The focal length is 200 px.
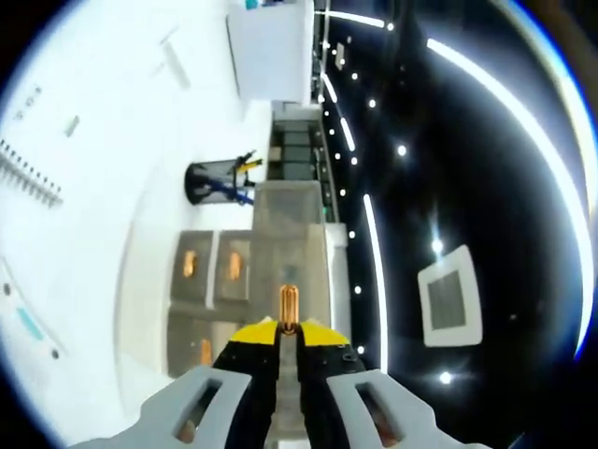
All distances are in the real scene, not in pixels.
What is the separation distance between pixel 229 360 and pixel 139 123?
0.841 feet

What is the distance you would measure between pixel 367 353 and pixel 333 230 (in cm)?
342.4

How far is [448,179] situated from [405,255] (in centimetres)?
143.8

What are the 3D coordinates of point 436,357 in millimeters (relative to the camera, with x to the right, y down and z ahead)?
(1850, 1628, 1644)

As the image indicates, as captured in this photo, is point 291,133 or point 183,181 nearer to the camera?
point 183,181

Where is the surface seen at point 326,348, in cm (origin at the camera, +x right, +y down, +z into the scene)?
(1.5, 5.2, 7.7)

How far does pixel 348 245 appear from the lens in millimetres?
5332

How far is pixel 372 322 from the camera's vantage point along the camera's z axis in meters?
3.788

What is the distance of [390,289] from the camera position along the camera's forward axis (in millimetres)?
3155

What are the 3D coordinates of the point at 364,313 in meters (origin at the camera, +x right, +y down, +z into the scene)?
(1.707, 1.962, 4.206)

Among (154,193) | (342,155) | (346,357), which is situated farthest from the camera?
(342,155)

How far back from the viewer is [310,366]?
65 millimetres

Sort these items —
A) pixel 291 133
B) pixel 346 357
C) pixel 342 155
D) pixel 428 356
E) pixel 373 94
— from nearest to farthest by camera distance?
pixel 346 357, pixel 428 356, pixel 373 94, pixel 342 155, pixel 291 133

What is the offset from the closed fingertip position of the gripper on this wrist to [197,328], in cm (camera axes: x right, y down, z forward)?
(-13.3, 7.0, 8.3)

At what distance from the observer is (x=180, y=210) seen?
0.929 ft

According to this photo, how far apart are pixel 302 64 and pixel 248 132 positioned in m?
0.378

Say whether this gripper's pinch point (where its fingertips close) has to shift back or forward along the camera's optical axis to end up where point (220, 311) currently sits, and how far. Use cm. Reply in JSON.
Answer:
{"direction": "forward", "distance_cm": 9.4}

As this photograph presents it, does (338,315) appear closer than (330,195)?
Yes

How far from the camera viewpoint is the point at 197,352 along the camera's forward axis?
198mm

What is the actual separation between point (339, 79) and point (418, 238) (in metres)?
5.036

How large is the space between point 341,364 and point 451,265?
2.090 metres

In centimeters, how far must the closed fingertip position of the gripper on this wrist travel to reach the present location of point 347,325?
538.0

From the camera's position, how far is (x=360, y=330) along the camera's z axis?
169.30 inches

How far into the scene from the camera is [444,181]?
1926mm

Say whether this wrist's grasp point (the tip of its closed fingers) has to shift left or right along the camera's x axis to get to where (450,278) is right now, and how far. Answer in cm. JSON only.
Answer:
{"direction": "right", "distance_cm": 153.7}

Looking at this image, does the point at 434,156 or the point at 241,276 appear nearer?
the point at 241,276

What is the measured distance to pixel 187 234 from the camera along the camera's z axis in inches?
10.54
